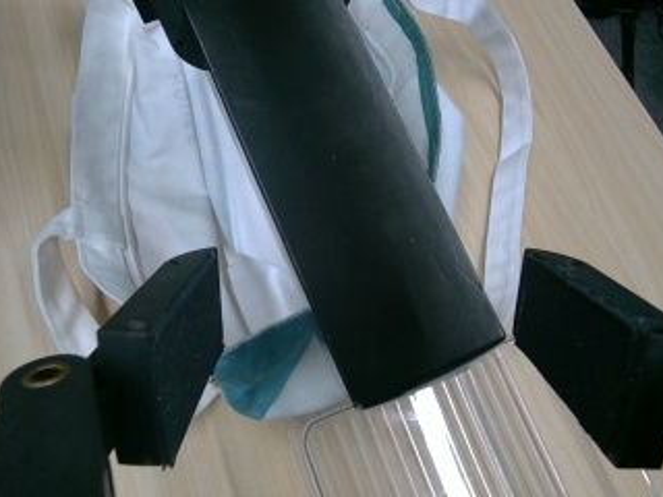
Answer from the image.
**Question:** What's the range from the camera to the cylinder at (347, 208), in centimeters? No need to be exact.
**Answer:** 12 centimeters.

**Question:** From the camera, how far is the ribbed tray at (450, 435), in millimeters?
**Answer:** 281 millimeters.

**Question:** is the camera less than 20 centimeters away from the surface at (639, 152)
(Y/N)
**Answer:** N.

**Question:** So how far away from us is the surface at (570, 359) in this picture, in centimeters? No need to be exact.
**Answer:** 8 centimeters.

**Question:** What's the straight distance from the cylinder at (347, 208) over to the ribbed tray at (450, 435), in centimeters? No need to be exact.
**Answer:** 22 centimeters.

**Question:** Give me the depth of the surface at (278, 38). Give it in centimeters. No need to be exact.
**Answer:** 13 centimeters.

